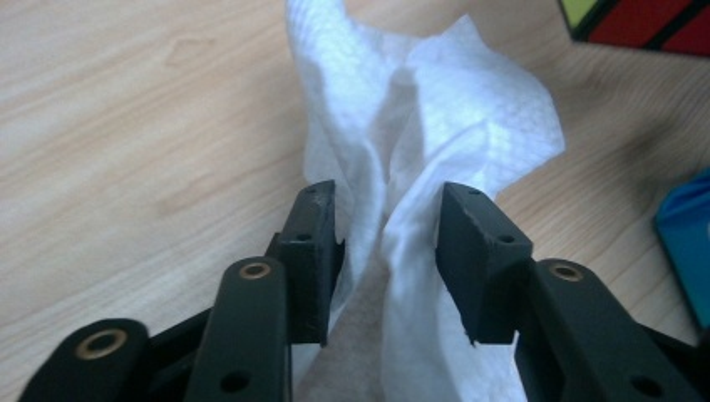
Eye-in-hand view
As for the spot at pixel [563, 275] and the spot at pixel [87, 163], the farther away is the spot at pixel [87, 163].
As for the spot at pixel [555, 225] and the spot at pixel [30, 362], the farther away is the spot at pixel [555, 225].
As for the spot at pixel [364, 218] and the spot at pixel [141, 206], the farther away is the spot at pixel [141, 206].
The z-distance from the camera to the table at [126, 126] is 0.130 metres.
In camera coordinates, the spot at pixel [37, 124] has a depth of 0.128 metres.
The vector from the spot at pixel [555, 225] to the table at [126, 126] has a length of 0.155 metres.
